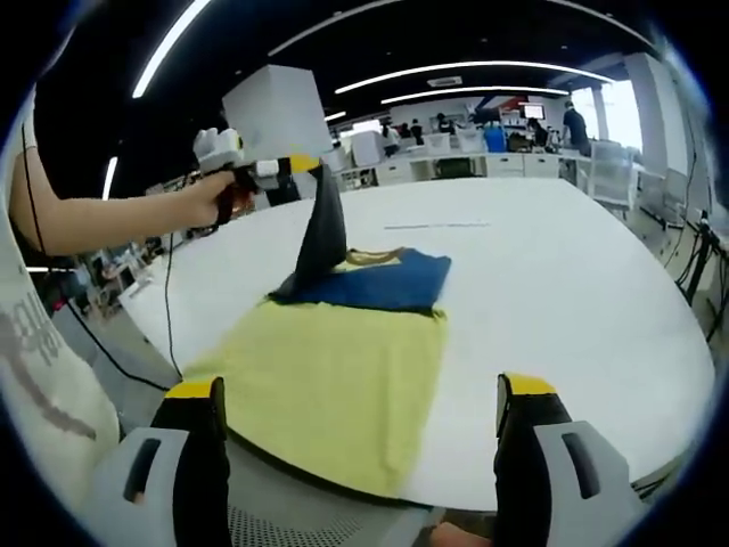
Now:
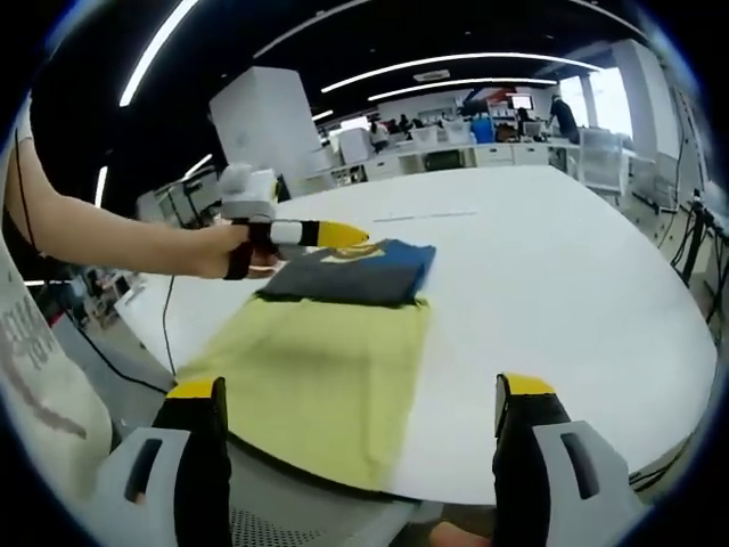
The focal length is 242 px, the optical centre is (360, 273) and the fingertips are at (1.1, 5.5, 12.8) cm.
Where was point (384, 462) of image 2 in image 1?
[401, 470]
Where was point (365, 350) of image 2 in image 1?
[381, 356]
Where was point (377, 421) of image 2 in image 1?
[395, 428]
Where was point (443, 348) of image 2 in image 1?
[460, 358]
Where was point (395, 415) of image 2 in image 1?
[413, 423]
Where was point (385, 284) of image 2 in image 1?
[401, 292]
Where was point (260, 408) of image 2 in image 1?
[270, 410]
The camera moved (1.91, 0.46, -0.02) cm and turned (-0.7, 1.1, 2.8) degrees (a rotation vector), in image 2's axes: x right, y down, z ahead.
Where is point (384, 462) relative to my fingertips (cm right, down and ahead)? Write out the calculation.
In image 1: (401, 470)
Lens distortion: too large to triangulate
Estimated depth ≈ 15.0 cm
Right of the camera ≈ 1.9 cm
Down from the camera ≈ 15.2 cm
Offset = (right, down, depth) - fingertips = (1.9, 15.2, 15.0) - (1.1, 5.5, 12.8) = (0.8, 9.7, 2.2) cm
Is that point where the fingertips would close? no
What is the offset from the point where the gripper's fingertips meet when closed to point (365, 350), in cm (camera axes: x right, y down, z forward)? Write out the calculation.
In image 1: (381, 356)
Lens distortion: too large to triangulate
Estimated depth ≈ 27.5 cm
Right of the camera ≈ 0.6 cm
Down from the camera ≈ 9.0 cm
Offset = (right, down, depth) - fingertips = (0.6, 9.0, 27.5) - (1.1, 5.5, 12.8) = (-0.5, 3.5, 14.7) cm
Is that point where the fingertips would close? no
